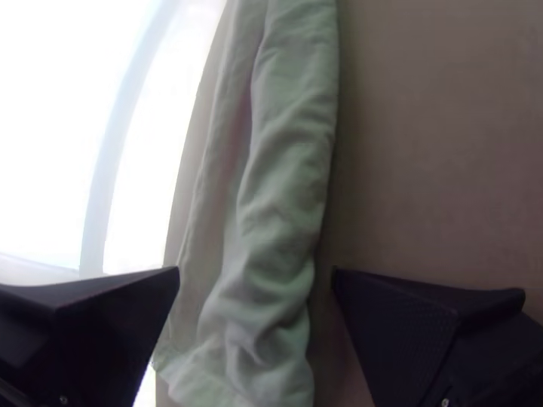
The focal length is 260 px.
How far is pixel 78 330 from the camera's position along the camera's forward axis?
0.04m

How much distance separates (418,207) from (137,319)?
0.337 ft

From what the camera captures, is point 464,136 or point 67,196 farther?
point 67,196

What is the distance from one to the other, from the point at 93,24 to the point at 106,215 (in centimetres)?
53.2

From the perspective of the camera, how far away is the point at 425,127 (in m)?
0.08

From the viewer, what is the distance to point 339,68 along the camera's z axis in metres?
0.12

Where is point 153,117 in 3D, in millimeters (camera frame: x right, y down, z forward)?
(-276, -205, 549)

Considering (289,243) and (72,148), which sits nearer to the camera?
(289,243)

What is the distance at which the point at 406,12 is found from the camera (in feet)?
0.30

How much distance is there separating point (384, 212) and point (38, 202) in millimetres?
626

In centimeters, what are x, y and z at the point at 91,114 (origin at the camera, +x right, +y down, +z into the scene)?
(-41.4, -21.1, 47.5)

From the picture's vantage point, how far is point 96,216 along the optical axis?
0.48 metres

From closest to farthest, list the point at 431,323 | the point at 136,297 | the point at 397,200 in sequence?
the point at 431,323, the point at 136,297, the point at 397,200

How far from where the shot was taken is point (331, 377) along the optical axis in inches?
3.71

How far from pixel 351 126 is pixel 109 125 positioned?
22.81 inches

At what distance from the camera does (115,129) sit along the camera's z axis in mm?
506

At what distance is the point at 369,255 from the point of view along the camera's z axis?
9.7cm

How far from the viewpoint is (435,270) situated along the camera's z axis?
73 mm

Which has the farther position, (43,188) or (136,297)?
(43,188)

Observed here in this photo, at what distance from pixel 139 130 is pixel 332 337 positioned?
0.59 metres

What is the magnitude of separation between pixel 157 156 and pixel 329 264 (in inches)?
21.27

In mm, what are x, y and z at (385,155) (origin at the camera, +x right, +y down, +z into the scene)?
(47, -20, 99)

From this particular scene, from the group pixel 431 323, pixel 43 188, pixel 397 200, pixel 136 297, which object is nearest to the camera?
pixel 431 323
